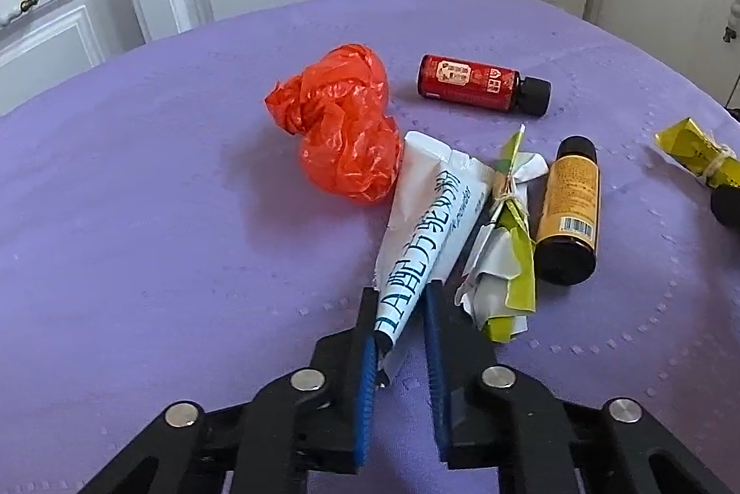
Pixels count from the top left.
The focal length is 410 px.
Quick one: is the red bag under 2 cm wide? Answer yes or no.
no
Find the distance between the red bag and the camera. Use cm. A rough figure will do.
14
